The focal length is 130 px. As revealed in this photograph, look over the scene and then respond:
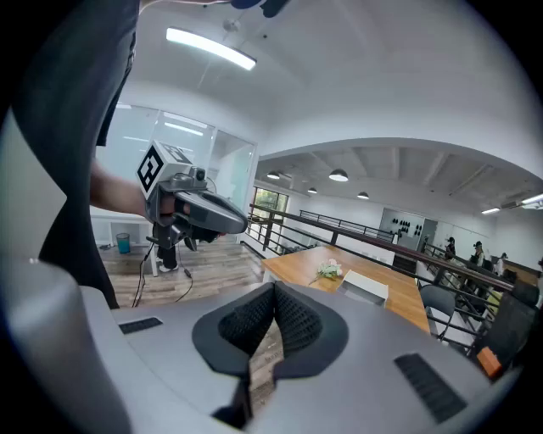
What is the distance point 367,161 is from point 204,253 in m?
6.23

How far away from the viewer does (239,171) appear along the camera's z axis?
2881 mm

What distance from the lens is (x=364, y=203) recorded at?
6.12 m

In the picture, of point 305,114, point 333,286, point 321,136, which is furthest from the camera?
point 305,114

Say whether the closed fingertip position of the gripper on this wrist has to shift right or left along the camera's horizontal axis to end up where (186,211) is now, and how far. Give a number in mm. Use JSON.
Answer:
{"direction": "left", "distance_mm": 116}

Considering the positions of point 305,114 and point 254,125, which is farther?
point 254,125

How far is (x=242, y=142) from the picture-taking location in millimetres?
2709

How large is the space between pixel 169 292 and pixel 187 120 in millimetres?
2895

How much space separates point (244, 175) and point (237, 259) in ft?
6.22

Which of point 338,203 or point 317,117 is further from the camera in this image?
point 338,203

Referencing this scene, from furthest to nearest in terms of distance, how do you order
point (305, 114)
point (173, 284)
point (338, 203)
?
1. point (338, 203)
2. point (305, 114)
3. point (173, 284)

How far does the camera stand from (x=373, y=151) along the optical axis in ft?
11.61

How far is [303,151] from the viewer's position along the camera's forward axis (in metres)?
2.17

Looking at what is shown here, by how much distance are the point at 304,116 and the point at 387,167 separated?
4.53 meters

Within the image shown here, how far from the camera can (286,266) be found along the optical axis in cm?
81.0

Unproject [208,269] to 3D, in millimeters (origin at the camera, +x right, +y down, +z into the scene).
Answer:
(-1024, 782, 1791)

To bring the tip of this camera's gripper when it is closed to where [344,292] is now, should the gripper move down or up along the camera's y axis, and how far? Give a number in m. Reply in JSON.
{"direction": "down", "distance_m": 0.351}

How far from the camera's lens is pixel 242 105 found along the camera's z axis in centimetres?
231.0

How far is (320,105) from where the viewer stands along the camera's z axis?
1.78 metres

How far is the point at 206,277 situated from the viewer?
62.46 inches

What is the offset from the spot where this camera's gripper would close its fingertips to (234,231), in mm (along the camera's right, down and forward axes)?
(-46, -36, 61)

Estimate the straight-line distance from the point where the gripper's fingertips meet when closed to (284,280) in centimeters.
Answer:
63.0

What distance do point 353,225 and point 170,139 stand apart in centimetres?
816.4

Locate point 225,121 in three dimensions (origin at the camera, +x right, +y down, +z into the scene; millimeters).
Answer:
(-1038, -2072, 2242)

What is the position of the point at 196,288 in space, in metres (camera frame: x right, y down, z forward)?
(-0.963, 0.865, 1.331)

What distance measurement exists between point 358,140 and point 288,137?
1384mm

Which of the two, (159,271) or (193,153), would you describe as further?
(193,153)
